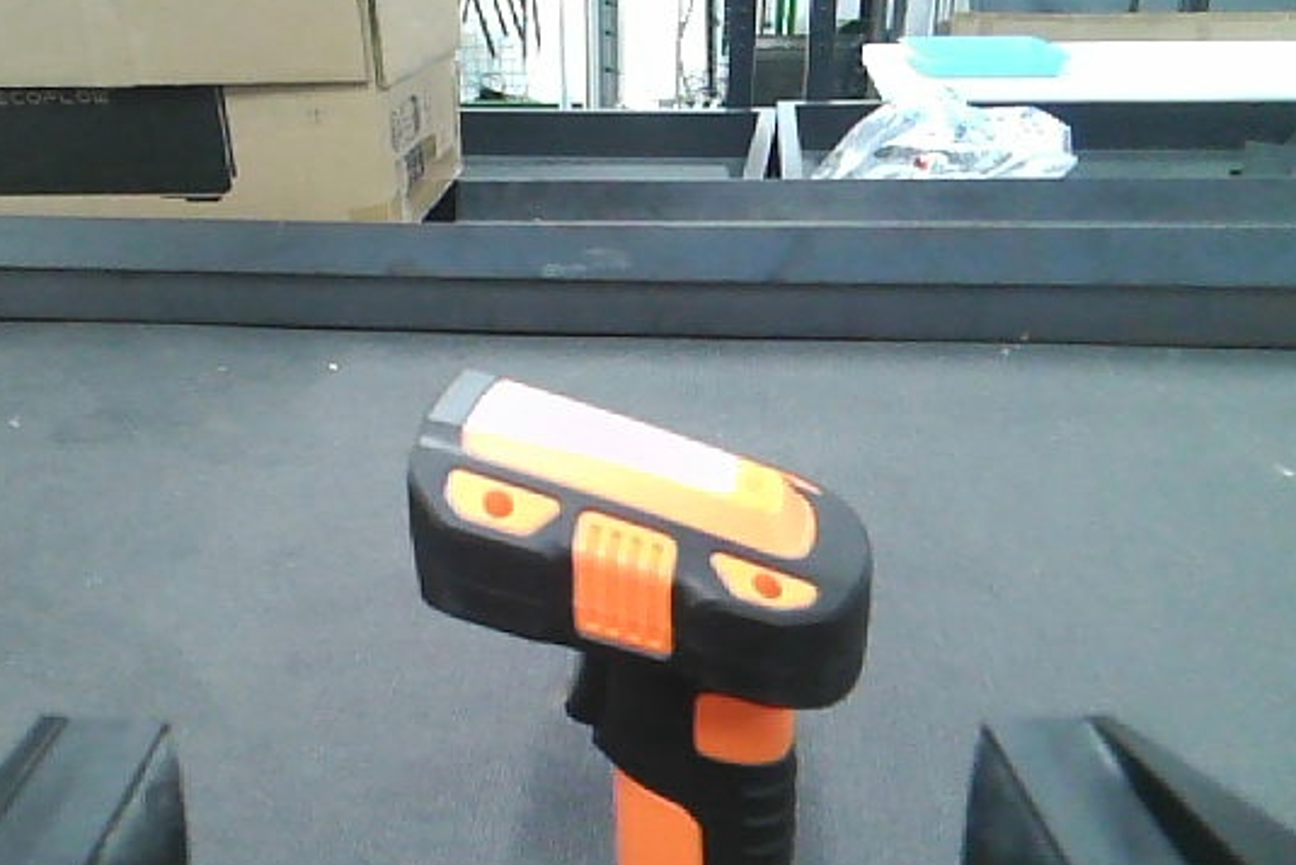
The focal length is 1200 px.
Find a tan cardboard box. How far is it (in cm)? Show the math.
Pixel: (214, 153)
Endpoints: (121, 90), (128, 216)
Apparent size = sqrt((128 - 121)^2 + (216 - 90)^2) = 126 px
Real size: about 8.7 cm
Depth = focal length * real size / apparent size = 1200 * 8.7 / 126 = 82.9 cm
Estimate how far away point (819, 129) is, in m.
1.699
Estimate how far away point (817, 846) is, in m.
0.400
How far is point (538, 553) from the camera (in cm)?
24.6
